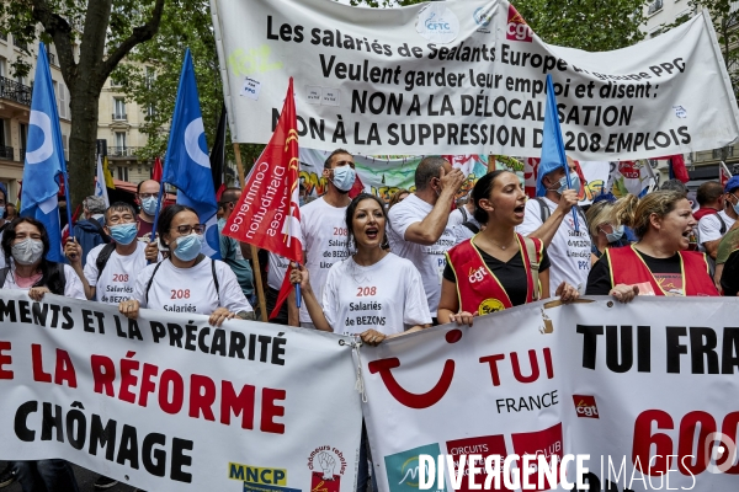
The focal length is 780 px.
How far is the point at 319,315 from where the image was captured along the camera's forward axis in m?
4.07

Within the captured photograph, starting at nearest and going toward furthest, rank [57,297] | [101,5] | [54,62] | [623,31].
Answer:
1. [57,297]
2. [101,5]
3. [623,31]
4. [54,62]

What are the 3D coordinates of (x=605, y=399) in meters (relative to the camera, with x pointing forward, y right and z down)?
(3.68, 1.11, 0.72)

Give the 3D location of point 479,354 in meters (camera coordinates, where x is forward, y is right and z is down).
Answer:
(3.68, 0.52, 0.51)

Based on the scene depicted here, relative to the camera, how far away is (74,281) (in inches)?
183

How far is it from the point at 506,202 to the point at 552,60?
1.63m

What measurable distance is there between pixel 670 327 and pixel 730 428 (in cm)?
52

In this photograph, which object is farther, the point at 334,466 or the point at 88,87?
the point at 88,87

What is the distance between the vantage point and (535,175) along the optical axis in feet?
23.5

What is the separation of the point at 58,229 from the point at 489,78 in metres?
3.03

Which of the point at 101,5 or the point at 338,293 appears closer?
the point at 338,293

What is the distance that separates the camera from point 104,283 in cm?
530

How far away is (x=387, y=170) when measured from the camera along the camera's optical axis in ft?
37.3

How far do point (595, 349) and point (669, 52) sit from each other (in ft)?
8.78

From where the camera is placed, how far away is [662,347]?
3.69 m

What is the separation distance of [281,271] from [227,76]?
1382mm

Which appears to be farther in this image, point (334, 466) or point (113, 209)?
point (113, 209)

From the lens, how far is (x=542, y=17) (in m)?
24.6

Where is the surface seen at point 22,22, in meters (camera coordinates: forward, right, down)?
(14.33, -6.35, -4.09)

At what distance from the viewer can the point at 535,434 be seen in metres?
3.60

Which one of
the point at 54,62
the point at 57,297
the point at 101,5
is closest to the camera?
the point at 57,297

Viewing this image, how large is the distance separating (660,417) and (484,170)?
25.6ft

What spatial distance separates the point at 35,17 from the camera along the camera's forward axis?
1245 centimetres
